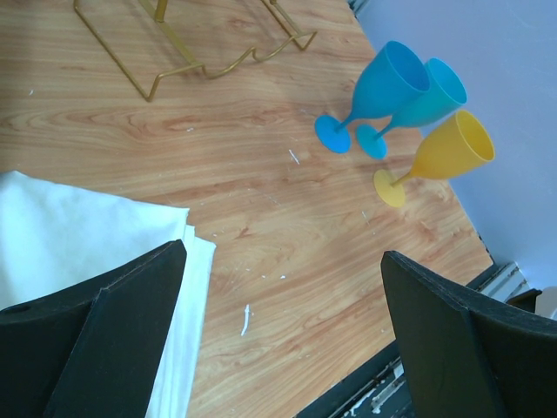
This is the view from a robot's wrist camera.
Checking: how far is point (323, 23) from point (459, 43), in inches? No need to be exact. Answer in JSON. -> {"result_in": 12}
Work out which of point (185, 181) and point (459, 43) is closer to the camera. Answer in JSON. -> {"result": "point (185, 181)"}
how much further is point (323, 23) than point (214, 159) from the cam
(Unit: inches) No need to be exact. Answer in JSON. -> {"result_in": 11}
How far does point (529, 215) lie from the point of view of this shot, in inches? No need to be exact. Answer in JSON. -> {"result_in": 27}
